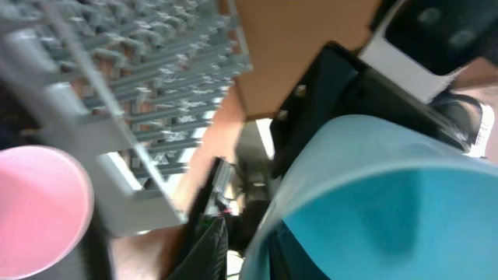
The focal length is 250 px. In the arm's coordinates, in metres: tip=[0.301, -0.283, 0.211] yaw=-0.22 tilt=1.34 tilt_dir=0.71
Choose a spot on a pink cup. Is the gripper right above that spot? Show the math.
Pink cup: pixel (45, 185)
Spot straight below the gripper: left of the image
Offset right in the image ≈ 0.020 m
Offset up in the image ≈ 0.036 m
Image right, in the arm's axes = (cos(yaw), sin(yaw)) = (cos(-0.22), sin(-0.22)) = (0.976, -0.218)
Image up, in the arm's axes = (-sin(yaw), cos(yaw)) = (0.218, 0.976)
Move = offset right × image right + offset up × image up = 0.020 × (0.976, -0.218) + 0.036 × (0.218, 0.976) = (0.027, 0.031) m
New position = tip + move = (0.301, -0.283) + (0.027, 0.031) = (0.328, -0.252) m
Length of the move = √(0.027² + 0.031²) = 0.041 m
Lined up (within 0.02 m)? 0.041 ≥ 0.02, so no
